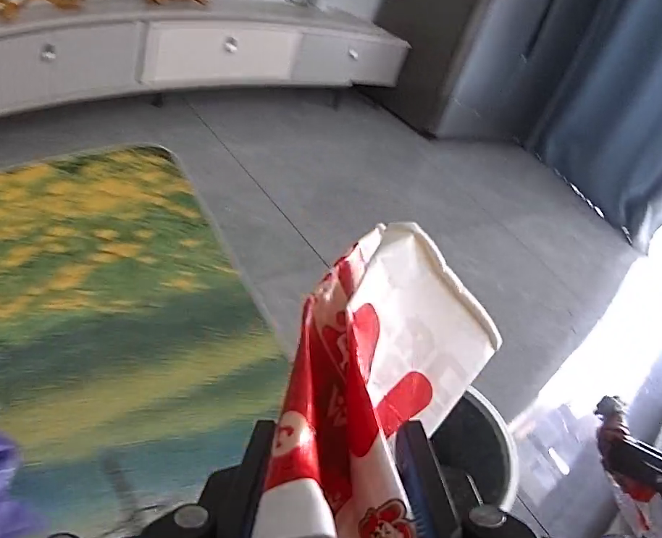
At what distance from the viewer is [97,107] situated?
4.675ft

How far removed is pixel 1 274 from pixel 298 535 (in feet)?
1.046

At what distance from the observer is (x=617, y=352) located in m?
1.226

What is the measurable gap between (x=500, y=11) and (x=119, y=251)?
185.7 cm

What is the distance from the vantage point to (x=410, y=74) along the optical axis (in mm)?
1947

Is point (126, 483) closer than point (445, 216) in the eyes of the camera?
Yes

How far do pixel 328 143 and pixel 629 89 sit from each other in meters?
1.597

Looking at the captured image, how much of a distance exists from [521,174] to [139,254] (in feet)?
6.947

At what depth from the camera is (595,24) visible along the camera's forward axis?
6.003ft

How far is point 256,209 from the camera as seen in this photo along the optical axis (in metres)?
1.204

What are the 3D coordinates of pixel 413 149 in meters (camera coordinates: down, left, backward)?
(-0.519, -0.352, -1.849)

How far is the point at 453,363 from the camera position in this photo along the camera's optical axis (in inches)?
5.63

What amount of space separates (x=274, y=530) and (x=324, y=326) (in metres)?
0.060

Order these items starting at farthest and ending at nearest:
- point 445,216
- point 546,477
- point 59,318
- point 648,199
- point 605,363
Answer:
point 648,199 > point 445,216 > point 605,363 > point 546,477 > point 59,318

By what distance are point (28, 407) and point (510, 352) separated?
107.7 cm

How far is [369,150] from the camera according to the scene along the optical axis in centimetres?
169.5

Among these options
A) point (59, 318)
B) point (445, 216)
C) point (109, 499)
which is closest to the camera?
point (109, 499)

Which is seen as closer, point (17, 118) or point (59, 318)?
point (59, 318)

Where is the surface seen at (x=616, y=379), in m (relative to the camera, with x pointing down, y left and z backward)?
(0.315, -0.873, -1.129)

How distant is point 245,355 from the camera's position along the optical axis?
10.98 inches

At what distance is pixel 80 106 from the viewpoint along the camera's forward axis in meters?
1.405

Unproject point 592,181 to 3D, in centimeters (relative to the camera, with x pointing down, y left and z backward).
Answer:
(-51.4, -141.6, -210.7)

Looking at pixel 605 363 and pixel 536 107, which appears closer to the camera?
pixel 605 363
